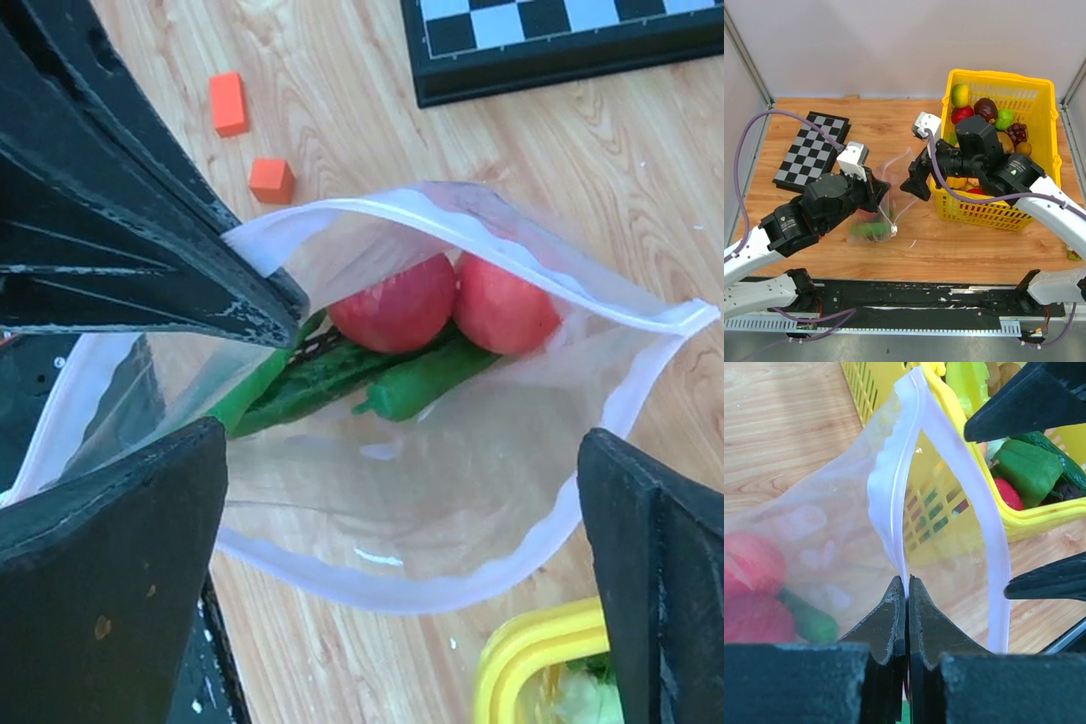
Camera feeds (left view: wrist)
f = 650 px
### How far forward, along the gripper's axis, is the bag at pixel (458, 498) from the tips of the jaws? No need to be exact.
approximately 116 millimetres

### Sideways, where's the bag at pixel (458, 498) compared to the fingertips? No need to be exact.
right 26 millimetres

